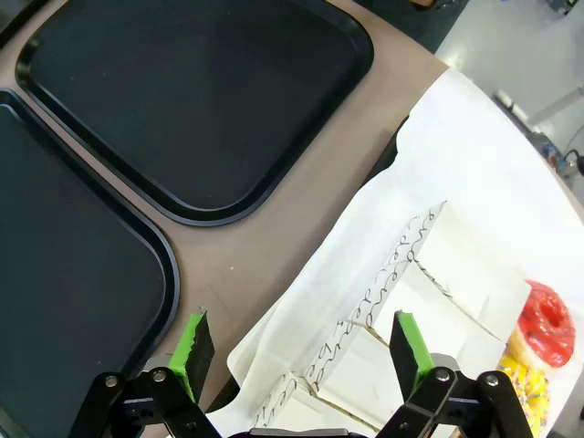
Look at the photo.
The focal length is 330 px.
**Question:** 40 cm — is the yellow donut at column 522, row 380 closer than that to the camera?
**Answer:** Yes.

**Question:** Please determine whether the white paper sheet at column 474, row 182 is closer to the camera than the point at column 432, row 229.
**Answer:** No.

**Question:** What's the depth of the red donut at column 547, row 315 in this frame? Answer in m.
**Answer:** 0.225 m.

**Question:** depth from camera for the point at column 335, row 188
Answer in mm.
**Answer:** 267 mm.

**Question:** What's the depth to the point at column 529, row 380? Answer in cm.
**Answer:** 21.5 cm.

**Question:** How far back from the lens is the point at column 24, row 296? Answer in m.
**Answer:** 0.216 m.

